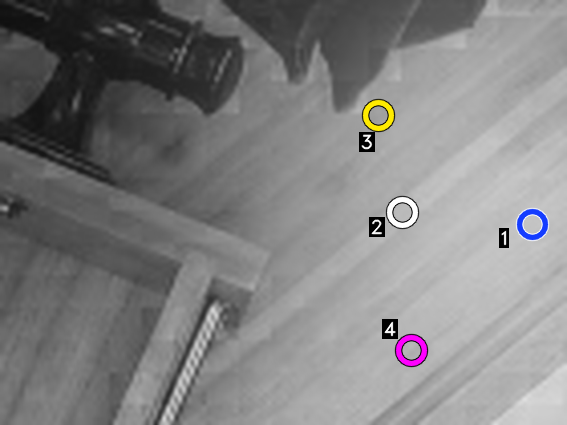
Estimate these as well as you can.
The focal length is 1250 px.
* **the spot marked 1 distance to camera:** 45 cm
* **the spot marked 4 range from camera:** 43 cm
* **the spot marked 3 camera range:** 45 cm
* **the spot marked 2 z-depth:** 44 cm
